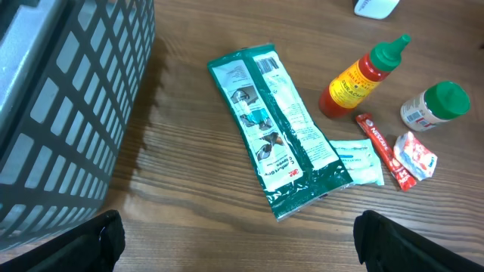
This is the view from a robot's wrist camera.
From the jaws, how far left or right is the wipes packet located at (298,165)? A rough figure will do. -> 9 cm to the right.
left or right of the gripper, the red packet located at (401,174)? -> Right.
